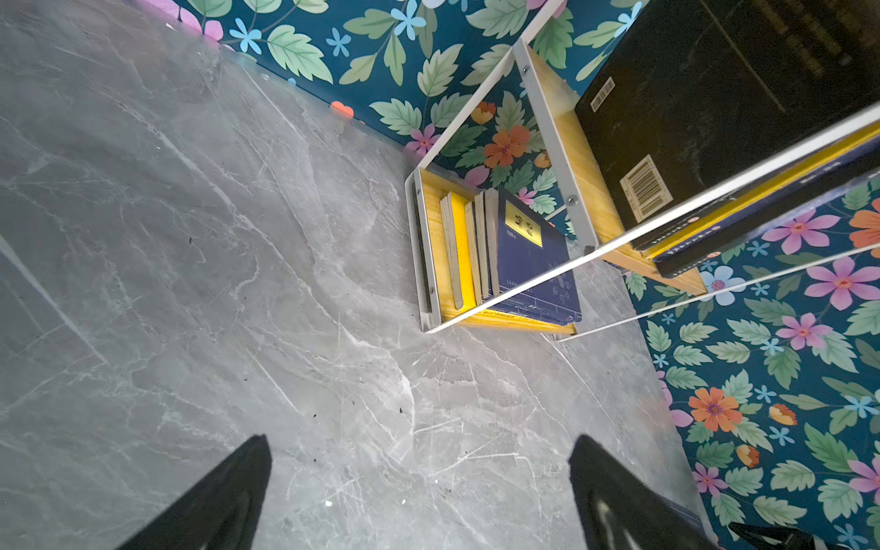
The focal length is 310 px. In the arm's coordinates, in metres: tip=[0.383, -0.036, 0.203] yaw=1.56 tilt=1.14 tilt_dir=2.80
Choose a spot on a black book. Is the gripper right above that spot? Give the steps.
Black book: pixel (722, 81)
Spot straight below the gripper: (268, 476)
Error right in the picture: about 0.145 m
Error up in the picture: about 0.186 m
Picture right, in the arm's axes = (cos(yaw), sin(yaw)) = (cos(1.56), sin(1.56)) = (0.011, 1.000)
Picture up, in the arm's axes = (-sin(yaw), cos(yaw)) = (-1.000, 0.011)
Move = error right * picture right + error up * picture up = 0.145 * (0.011, 1.000) + 0.186 * (-1.000, 0.011) = (-0.184, 0.147) m
Target = tip + move = (0.383, -0.036) + (-0.184, 0.147) = (0.199, 0.111) m
Length of the move = sqrt((-0.184)^2 + 0.147^2) = 0.236 m
Lined up (within 0.02 m)? 0.236 >= 0.02, so no
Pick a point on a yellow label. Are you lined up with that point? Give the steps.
Yellow label: pixel (518, 220)
Spot straight below the gripper: (268, 476)
Error right in the picture: about 0.214 m
Error up in the picture: about 0.262 m
Picture right, in the arm's axes = (cos(yaw), sin(yaw)) = (cos(1.56), sin(1.56)) = (0.011, 1.000)
Picture up, in the arm's axes = (-sin(yaw), cos(yaw)) = (-1.000, 0.011)
Move = error right * picture right + error up * picture up = 0.214 * (0.011, 1.000) + 0.262 * (-1.000, 0.011) = (-0.260, 0.217) m
Target = tip + move = (0.383, -0.036) + (-0.260, 0.217) = (0.123, 0.181) m
Length of the move = sqrt((-0.260)^2 + 0.217^2) = 0.339 m
Lined up (within 0.02 m)? 0.339 >= 0.02, so no
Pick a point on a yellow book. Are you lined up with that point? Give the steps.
Yellow book: pixel (783, 178)
Spot straight below the gripper: (268, 476)
Error right in the picture: about 0.182 m
Error up in the picture: about 0.132 m
Picture right, in the arm's axes = (cos(yaw), sin(yaw)) = (cos(1.56), sin(1.56)) = (0.011, 1.000)
Picture up, in the arm's axes = (-sin(yaw), cos(yaw)) = (-1.000, 0.011)
Move = error right * picture right + error up * picture up = 0.182 * (0.011, 1.000) + 0.132 * (-1.000, 0.011) = (-0.130, 0.183) m
Target = tip + move = (0.383, -0.036) + (-0.130, 0.183) = (0.253, 0.147) m
Length of the move = sqrt((-0.130)^2 + 0.183^2) = 0.224 m
Lined up (within 0.02 m)? 0.224 >= 0.02, so no
